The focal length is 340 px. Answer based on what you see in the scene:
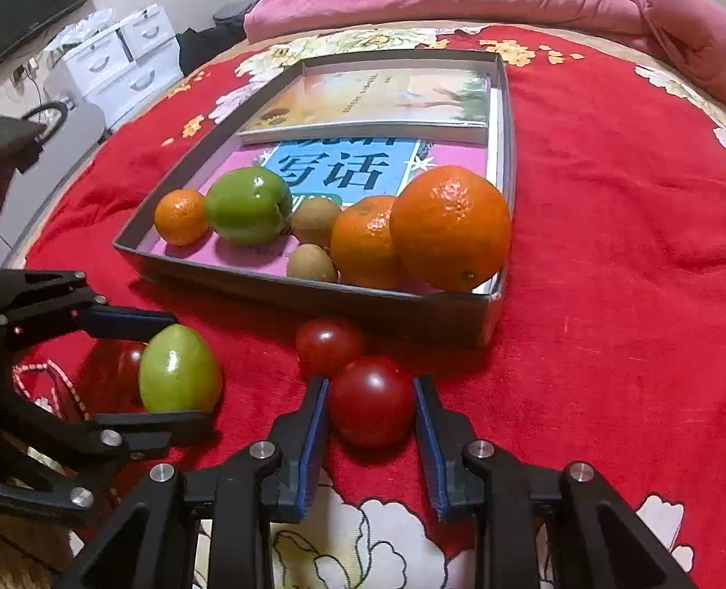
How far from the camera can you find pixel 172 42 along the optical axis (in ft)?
3.42

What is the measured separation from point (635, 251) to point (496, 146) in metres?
0.11

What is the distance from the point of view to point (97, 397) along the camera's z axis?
15.3 cm

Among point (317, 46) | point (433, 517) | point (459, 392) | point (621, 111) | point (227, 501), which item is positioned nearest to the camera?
point (227, 501)

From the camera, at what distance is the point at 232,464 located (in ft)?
0.24

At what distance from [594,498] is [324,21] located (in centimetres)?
82.4

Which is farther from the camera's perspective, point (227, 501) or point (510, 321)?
point (510, 321)

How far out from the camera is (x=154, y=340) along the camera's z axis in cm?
13.8

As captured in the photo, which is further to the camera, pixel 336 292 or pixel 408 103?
pixel 408 103

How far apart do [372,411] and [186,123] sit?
0.40 metres

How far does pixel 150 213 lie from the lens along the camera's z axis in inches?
7.87

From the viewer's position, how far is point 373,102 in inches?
9.77

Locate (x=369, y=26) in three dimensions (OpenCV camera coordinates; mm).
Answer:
(7, -534, 515)

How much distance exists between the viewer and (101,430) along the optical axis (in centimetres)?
8.7

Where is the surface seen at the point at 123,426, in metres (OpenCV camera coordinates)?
(-0.091, 0.049, 0.096)

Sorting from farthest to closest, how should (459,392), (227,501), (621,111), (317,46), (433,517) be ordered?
(317,46)
(621,111)
(459,392)
(433,517)
(227,501)

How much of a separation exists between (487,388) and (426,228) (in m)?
0.06

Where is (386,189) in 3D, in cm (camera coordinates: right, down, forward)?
(1.4, -6.2, 19.2)

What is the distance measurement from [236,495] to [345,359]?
0.232 ft

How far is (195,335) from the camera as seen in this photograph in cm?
14.5

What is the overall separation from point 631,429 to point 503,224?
0.09 meters

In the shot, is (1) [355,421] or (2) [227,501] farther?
(1) [355,421]

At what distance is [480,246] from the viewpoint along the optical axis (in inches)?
3.72
